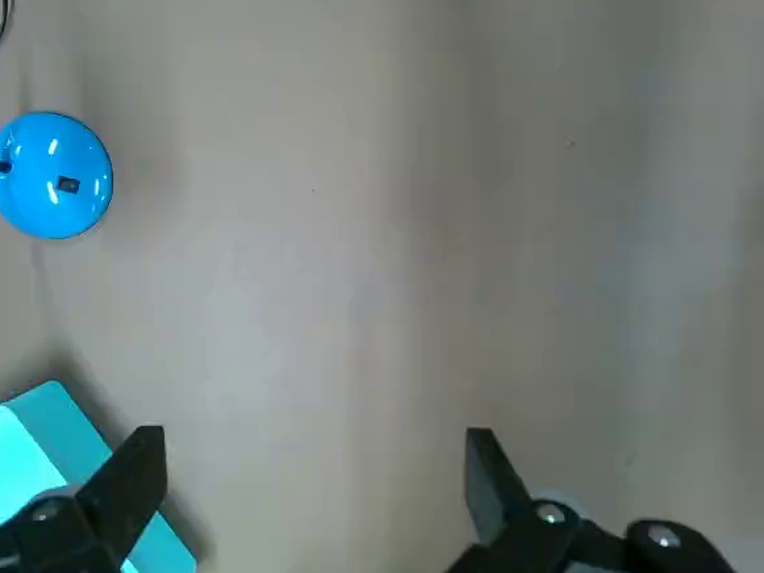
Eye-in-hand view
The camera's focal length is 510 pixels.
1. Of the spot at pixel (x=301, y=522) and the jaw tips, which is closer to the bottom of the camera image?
The spot at pixel (x=301, y=522).
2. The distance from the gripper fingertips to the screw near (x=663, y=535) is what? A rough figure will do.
9 cm.
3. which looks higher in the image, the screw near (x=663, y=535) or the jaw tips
The jaw tips.
